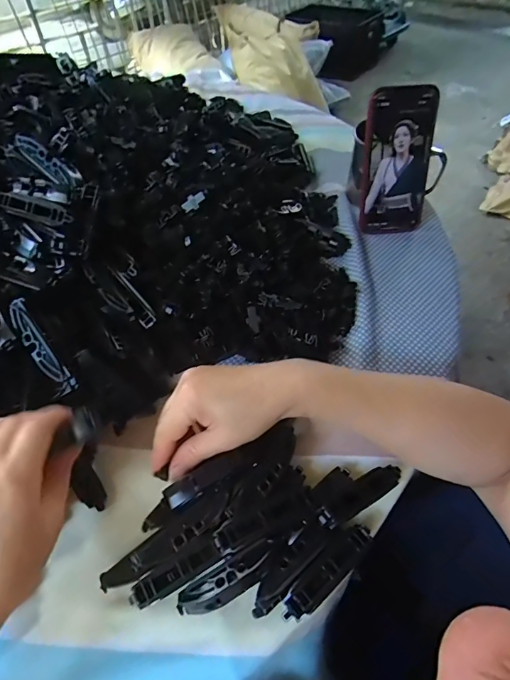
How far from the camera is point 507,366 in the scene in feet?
4.553

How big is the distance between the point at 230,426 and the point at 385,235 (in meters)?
0.362

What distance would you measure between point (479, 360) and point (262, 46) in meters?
1.830

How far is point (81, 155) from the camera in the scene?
0.430 metres

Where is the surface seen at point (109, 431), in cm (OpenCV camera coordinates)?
(-12.7, 8.0, 36.9)

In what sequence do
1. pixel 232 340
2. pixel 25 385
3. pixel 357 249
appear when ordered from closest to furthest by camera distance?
1. pixel 25 385
2. pixel 232 340
3. pixel 357 249

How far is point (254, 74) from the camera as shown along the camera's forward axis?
214.3 cm

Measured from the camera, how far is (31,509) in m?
0.242

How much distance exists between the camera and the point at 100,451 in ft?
1.186

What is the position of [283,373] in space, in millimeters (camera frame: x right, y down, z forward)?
(21, 24, 314)

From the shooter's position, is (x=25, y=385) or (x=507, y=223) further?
(x=507, y=223)

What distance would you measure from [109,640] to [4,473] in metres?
0.135

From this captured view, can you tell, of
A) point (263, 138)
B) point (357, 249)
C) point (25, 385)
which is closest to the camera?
point (25, 385)

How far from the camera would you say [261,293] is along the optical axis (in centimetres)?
42.3

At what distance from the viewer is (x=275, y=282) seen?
1.408 feet

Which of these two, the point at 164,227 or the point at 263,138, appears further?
the point at 263,138

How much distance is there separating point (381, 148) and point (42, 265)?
390 millimetres

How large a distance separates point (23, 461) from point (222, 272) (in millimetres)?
233

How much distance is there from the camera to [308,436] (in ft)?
1.197

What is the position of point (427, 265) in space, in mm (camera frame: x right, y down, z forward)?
(210, -90, 515)

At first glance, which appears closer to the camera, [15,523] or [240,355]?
[15,523]

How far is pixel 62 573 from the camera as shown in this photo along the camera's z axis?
302 mm

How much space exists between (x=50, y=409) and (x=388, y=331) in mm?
319
